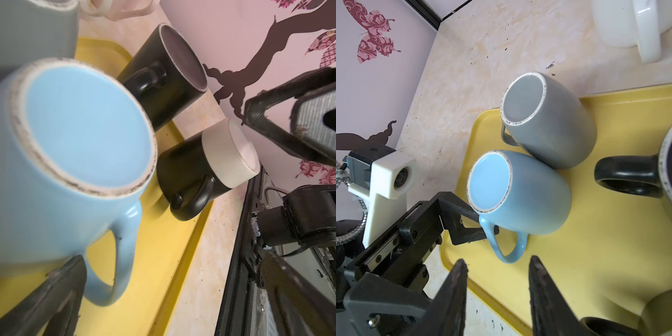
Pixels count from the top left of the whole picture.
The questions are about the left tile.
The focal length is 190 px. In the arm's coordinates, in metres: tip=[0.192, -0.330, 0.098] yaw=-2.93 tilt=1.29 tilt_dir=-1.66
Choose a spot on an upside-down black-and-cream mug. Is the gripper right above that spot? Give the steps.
Upside-down black-and-cream mug: at (207, 168)
Going straight down, the gripper lands at: (94, 286)
Error right in the picture ≈ 0.065 m
Error up in the picture ≈ 0.101 m
Picture right, in the arm's axes = (cos(yaw), sin(yaw)) = (cos(-2.93), sin(-2.93)) = (-0.978, -0.210)
Picture up, in the arm's axes = (-sin(yaw), cos(yaw)) = (0.210, -0.978)
Move = error right × picture right + error up × picture up = 0.065 × (-0.978, -0.210) + 0.101 × (0.210, -0.978) = (-0.042, -0.112) m
New position = tip + move = (0.192, -0.330) + (-0.042, -0.112) = (0.150, -0.442) m
Distance to move = √((-0.042)² + (-0.112)²) = 0.120 m
Lined up (within 0.02 m)? 0.120 ≥ 0.02, so no
